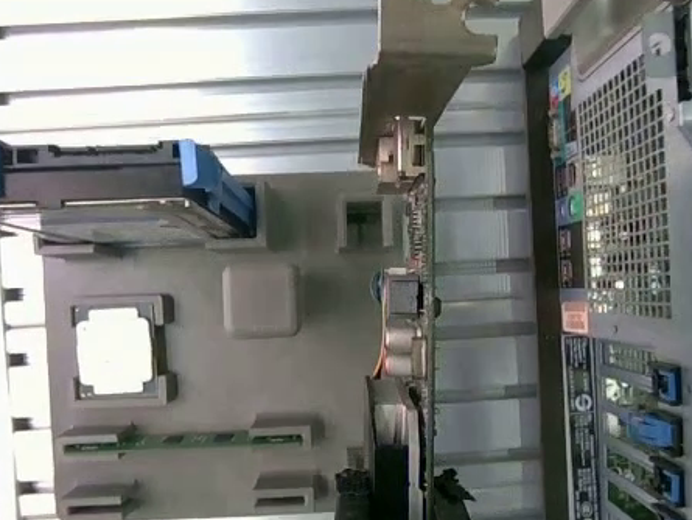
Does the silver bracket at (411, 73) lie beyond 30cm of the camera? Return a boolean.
false
